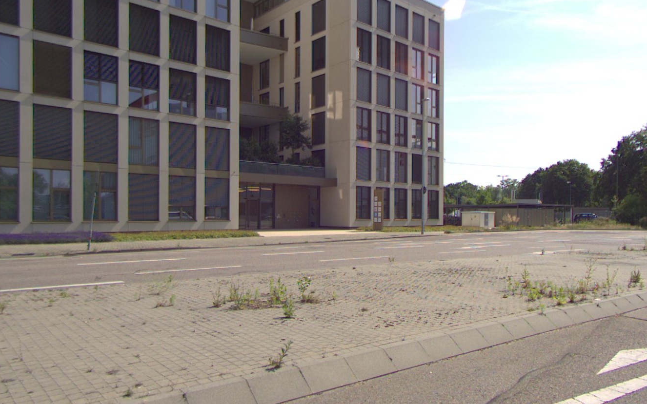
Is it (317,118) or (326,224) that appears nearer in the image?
(326,224)

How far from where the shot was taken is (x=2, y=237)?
22527 mm

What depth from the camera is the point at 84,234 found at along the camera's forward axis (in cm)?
2494

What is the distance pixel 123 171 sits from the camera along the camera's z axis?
99.1 feet

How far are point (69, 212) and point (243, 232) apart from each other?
10.4 metres

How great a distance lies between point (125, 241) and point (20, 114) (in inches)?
419

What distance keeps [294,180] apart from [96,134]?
19319 mm

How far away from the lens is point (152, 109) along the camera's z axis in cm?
3158

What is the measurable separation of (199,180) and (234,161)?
10.7 ft

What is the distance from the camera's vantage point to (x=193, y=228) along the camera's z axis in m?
29.8

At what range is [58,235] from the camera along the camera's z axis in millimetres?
24003

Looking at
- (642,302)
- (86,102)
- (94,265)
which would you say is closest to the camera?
(642,302)

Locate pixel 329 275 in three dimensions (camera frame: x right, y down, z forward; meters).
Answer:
(0.11, 1.32, 8.97)

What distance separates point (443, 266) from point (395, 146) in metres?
38.3

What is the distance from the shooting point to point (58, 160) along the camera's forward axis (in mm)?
27796

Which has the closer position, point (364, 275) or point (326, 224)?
point (364, 275)

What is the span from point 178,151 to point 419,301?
28.9 m

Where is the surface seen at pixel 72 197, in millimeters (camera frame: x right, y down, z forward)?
(-14969, -284, 28261)

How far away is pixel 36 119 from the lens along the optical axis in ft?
89.1

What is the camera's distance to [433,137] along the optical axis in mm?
53415

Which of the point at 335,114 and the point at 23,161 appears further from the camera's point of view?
the point at 335,114

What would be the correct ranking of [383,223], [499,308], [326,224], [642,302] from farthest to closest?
[326,224] > [383,223] > [642,302] > [499,308]

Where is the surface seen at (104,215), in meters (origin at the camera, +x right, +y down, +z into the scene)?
(-13.73, 0.79, 29.70)
